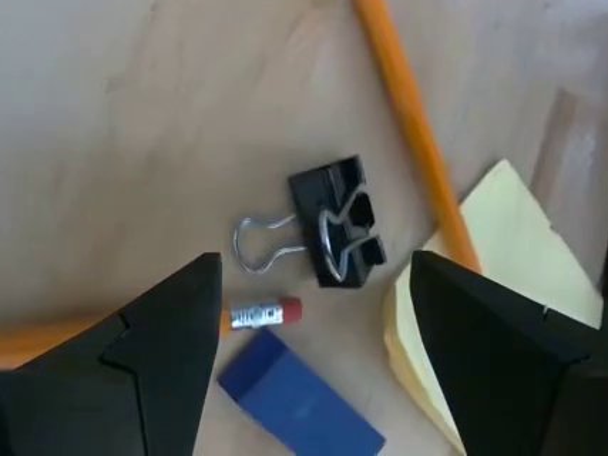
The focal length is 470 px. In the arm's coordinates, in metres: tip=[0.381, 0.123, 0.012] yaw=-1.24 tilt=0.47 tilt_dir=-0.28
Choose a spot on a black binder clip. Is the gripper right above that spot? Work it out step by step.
Black binder clip: at (333, 208)
Going straight down, the gripper lands at: (297, 264)
Error right in the image ≈ 0.008 m
Error up in the image ≈ 0.016 m
Image right, in the arm's axes = (cos(yaw), sin(yaw)) = (cos(-1.24), sin(-1.24)) = (0.325, -0.946)
Image up, in the arm's axes = (-sin(yaw), cos(yaw)) = (0.946, 0.325)
Move = error right × image right + error up × image up = 0.008 × (0.325, -0.946) + 0.016 × (0.946, 0.325) = (0.018, -0.002) m
Target = tip + move = (0.381, 0.123) + (0.018, -0.002) = (0.399, 0.121) m
Length of the move = √(0.018² + (-0.002)²) = 0.018 m
Lined up (within 0.02 m)? 0.018 < 0.02, so yes
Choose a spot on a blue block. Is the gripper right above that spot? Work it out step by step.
Blue block: at (274, 385)
Going straight down, the gripper lands at: (297, 264)
Error right in the image ≈ -0.009 m
Error up in the image ≈ -0.031 m
Image right, in the arm's axes = (cos(yaw), sin(yaw)) = (cos(-1.24), sin(-1.24)) = (0.325, -0.946)
Image up, in the arm's axes = (-sin(yaw), cos(yaw)) = (0.946, 0.325)
Move = error right × image right + error up × image up = -0.009 × (0.325, -0.946) + (-0.031) × (0.946, 0.325) = (-0.032, -0.002) m
Target = tip + move = (0.381, 0.123) + (-0.032, -0.002) = (0.349, 0.121) m
Length of the move = √((-0.032)² + (-0.002)²) = 0.032 m
Lined up (within 0.02 m)? 0.032 ≥ 0.02, so no
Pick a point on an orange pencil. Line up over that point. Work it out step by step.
Orange pencil: at (372, 12)
Going straight down, the gripper lands at: (297, 264)
Error right in the image ≈ 0.020 m
Error up in the image ≈ 0.073 m
Image right, in the arm's axes = (cos(yaw), sin(yaw)) = (cos(-1.24), sin(-1.24)) = (0.325, -0.946)
Image up, in the arm's axes = (-sin(yaw), cos(yaw)) = (0.946, 0.325)
Move = error right × image right + error up × image up = 0.020 × (0.325, -0.946) + 0.073 × (0.946, 0.325) = (0.076, 0.005) m
Target = tip + move = (0.381, 0.123) + (0.076, 0.005) = (0.457, 0.128) m
Length of the move = √(0.076² + 0.005²) = 0.076 m
Lined up already (within 0.02 m)? 0.076 ≥ 0.02, so no
